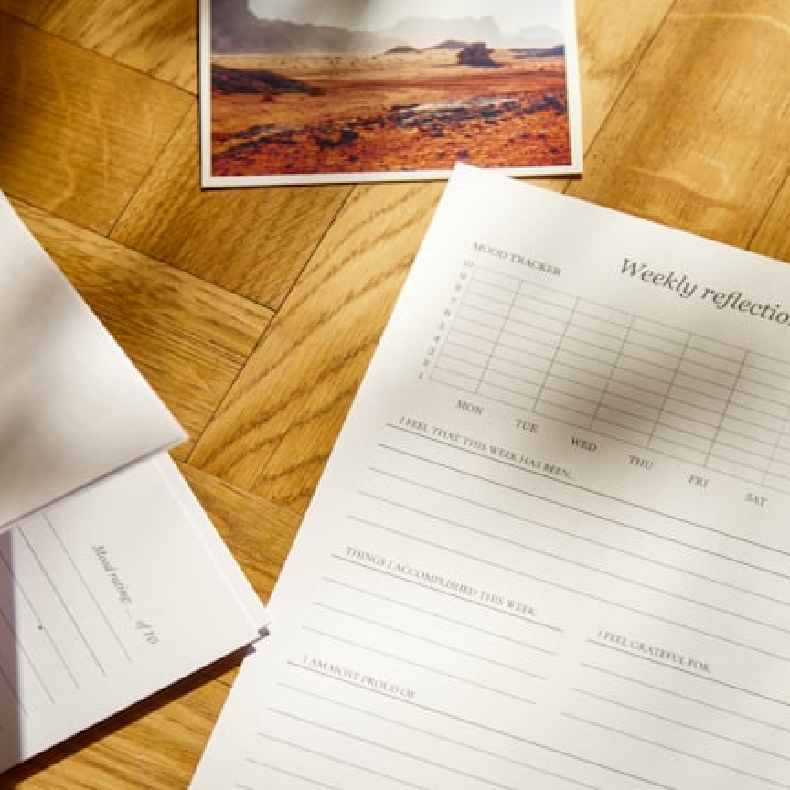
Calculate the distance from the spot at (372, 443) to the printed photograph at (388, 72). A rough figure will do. 148 mm.
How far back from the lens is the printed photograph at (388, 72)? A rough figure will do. 742 mm.
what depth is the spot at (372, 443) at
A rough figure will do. 712 mm.
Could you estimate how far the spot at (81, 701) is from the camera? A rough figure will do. 686 mm.
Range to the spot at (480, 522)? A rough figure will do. 706 mm.
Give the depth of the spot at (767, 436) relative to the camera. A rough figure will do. 711 mm.
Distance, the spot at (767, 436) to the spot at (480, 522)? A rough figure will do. 112 mm.
